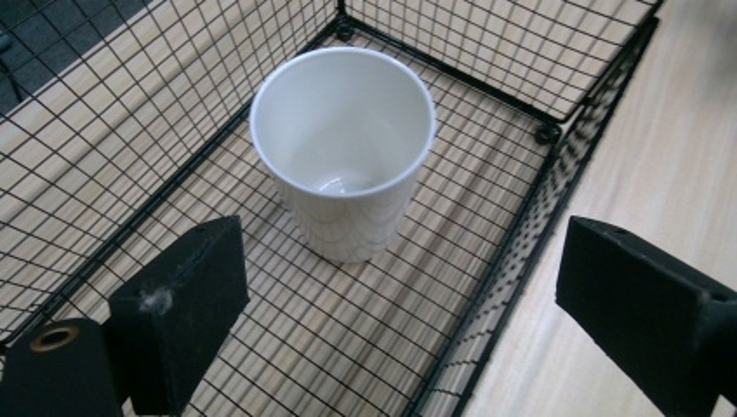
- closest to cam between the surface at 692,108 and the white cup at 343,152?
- the white cup at 343,152
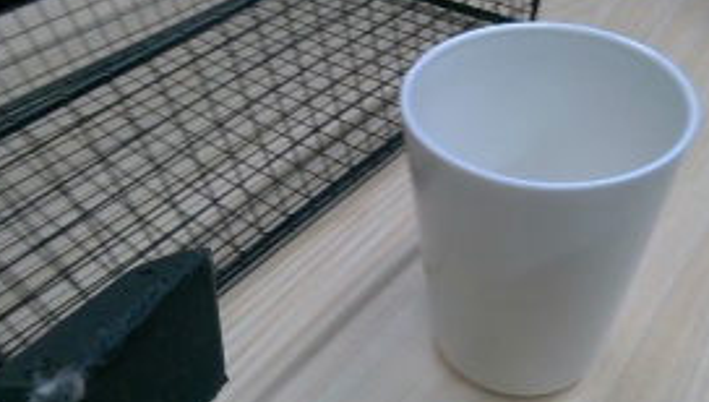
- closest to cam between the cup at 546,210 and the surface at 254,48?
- the cup at 546,210
